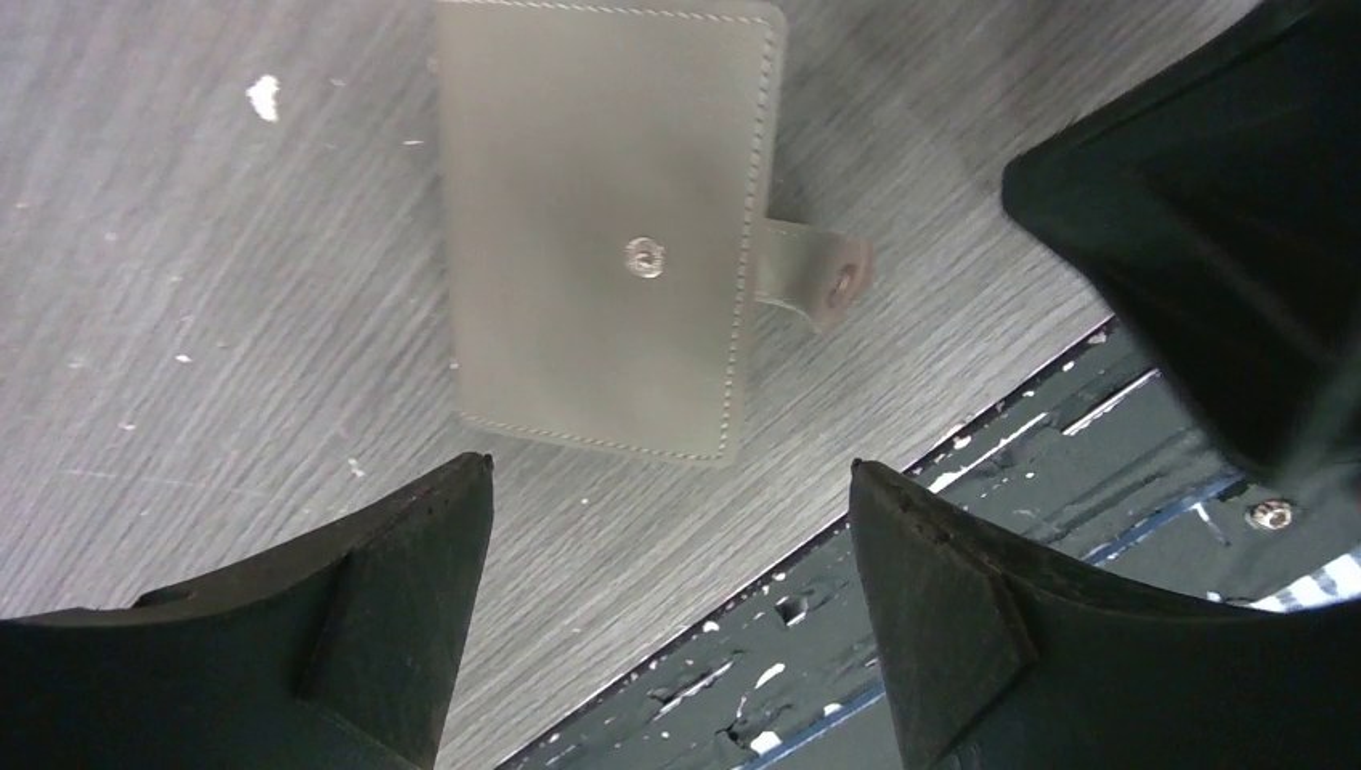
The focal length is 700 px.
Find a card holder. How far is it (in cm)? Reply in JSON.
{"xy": [621, 252], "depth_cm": 15.5}
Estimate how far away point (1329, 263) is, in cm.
8.9
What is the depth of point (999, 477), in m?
0.200
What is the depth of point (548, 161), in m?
0.150
